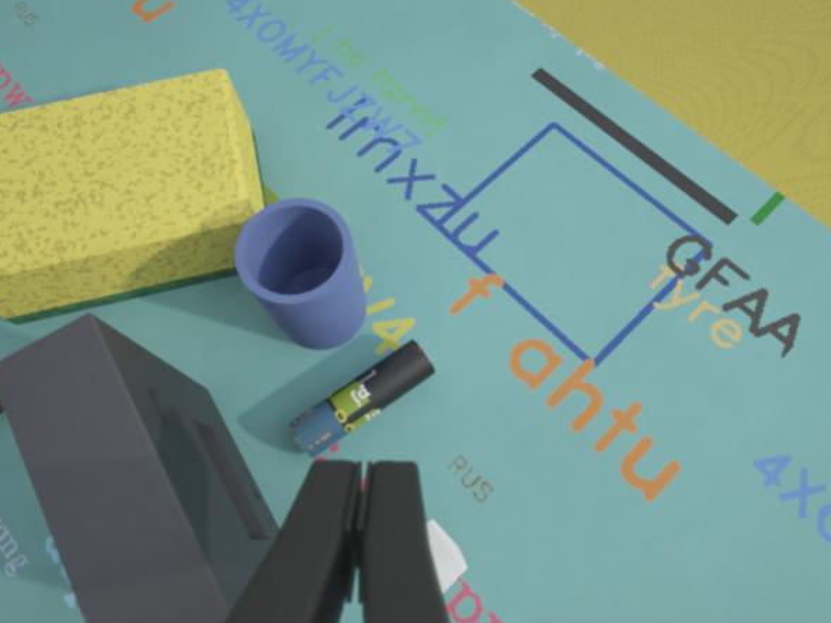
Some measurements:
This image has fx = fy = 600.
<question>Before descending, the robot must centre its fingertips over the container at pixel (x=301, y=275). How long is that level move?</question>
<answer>~7.6 cm</answer>
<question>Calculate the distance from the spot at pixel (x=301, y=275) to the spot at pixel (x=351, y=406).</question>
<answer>~5.6 cm</answer>
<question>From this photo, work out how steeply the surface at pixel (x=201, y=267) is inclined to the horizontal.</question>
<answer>~88 degrees</answer>
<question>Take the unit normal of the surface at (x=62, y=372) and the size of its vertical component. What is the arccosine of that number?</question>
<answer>~0 degrees</answer>
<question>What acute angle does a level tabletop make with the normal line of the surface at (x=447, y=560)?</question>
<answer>~85 degrees</answer>
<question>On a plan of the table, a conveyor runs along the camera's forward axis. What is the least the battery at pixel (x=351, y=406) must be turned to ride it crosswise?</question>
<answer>~35 degrees</answer>
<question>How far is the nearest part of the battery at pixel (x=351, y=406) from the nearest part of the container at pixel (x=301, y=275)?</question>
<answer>~1.5 cm</answer>
